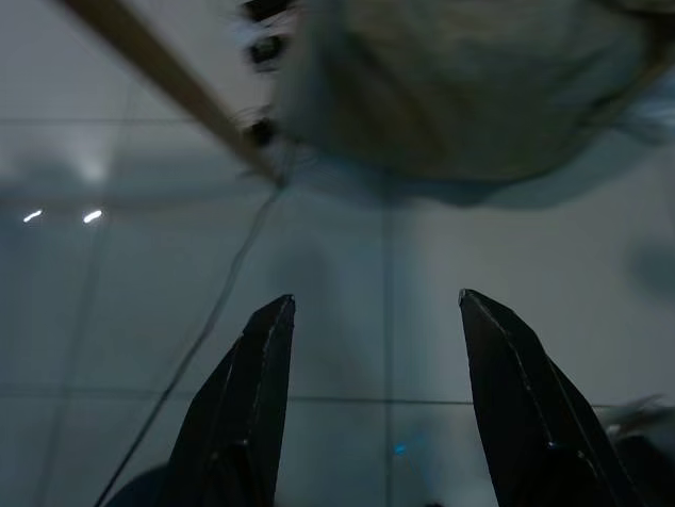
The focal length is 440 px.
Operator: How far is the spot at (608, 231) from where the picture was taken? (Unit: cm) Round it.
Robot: Roughly 83 centimeters
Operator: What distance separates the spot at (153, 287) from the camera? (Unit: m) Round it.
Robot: Roughly 0.86 meters
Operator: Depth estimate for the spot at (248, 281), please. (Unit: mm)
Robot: Roughly 845 millimeters
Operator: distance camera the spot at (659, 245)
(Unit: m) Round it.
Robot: Roughly 0.81 meters
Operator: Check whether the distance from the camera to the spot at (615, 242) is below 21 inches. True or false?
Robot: False
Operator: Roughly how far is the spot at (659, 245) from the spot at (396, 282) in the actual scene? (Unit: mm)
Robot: Roughly 497 millimeters
